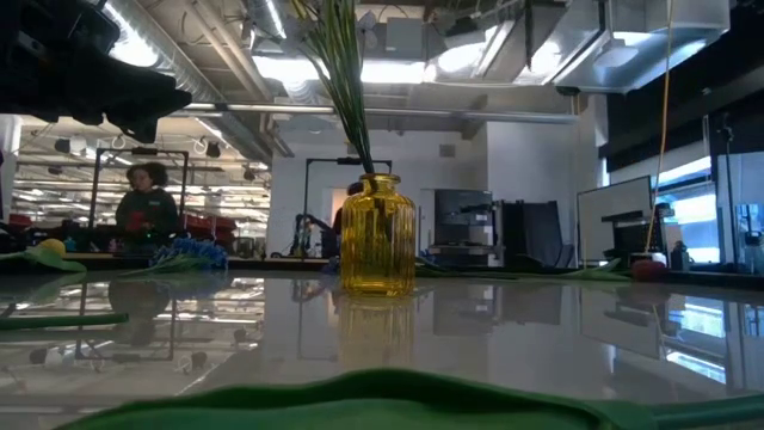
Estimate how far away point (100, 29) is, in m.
0.386
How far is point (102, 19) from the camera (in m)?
0.383
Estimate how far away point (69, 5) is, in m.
0.358
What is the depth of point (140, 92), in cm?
34.8
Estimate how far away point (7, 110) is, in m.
0.369
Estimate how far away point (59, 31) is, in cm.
35.5
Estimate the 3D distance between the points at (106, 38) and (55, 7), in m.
0.045
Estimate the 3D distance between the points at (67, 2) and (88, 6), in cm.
1.6
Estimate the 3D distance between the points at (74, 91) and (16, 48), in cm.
4.7
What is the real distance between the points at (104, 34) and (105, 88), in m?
0.096
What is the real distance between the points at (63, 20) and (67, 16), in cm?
0.5
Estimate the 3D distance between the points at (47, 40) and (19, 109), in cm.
7.1
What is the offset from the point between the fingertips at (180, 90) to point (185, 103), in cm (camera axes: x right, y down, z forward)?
-0.2, 0.9, 1.4
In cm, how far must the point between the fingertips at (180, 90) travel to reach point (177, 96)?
1.8
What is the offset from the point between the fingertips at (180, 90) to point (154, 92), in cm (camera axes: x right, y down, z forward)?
-1.5, 0.8, -1.8
